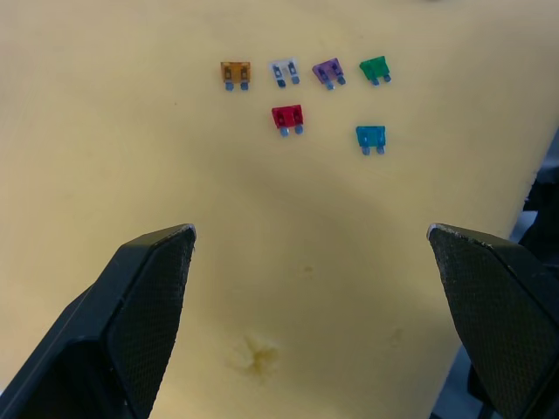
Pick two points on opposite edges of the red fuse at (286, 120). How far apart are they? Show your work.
Actual size ≈ 1.7 cm
Opposite edges: (275, 123), (302, 118)
Apparent size = √((302 − 275)² + (123 − 118)²) = 27 px
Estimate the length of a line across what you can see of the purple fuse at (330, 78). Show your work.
Actual size ≈ 1.9 cm
Opposite edges: (324, 62), (334, 88)
Apparent size = √((334 − 324)² + (88 − 62)²) = 28 px
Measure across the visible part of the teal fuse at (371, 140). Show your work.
Actual size ≈ 1.7 cm
Opposite edges: (358, 141), (385, 139)
Apparent size = √((385 − 358)² + (141 − 139)²) = 27 px
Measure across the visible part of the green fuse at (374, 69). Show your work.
Actual size ≈ 1.7 cm
Opposite edges: (371, 59), (379, 84)
Apparent size = √((379 − 371)² + (84 − 59)²) = 26 px
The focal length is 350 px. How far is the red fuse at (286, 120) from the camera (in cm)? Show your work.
Distance from the camera = focal length × actual size / apparent size = 350 × 1.7 / 27 = 22.0 cm
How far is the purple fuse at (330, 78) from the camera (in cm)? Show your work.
Distance from the camera = focal length × actual size / apparent size = 350 × 1.9 / 28 = 23.8 cm
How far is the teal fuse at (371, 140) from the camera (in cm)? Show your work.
Distance from the camera = focal length × actual size / apparent size = 350 × 1.7 / 27 = 22.0 cm
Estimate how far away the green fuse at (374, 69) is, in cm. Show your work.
Distance from the camera = focal length × actual size / apparent size = 350 × 1.7 / 26 = 22.9 cm
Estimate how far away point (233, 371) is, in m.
0.160
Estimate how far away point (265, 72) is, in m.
0.228
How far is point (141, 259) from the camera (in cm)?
7.1
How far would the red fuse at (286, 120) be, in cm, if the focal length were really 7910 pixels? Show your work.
Distance from the camera = focal length × actual size / apparent size = 7910 × 1.7 / 27 = 498.0 cm
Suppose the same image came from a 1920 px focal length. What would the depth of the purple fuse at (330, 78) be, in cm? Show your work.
Distance from the camera = focal length × actual size / apparent size = 1920 × 1.9 / 28 = 130.3 cm
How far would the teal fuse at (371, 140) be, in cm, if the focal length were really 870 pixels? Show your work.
Distance from the camera = focal length × actual size / apparent size = 870 × 1.7 / 27 = 54.8 cm
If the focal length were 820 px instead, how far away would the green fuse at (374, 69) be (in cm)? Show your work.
Distance from the camera = focal length × actual size / apparent size = 820 × 1.7 / 26 = 53.6 cm
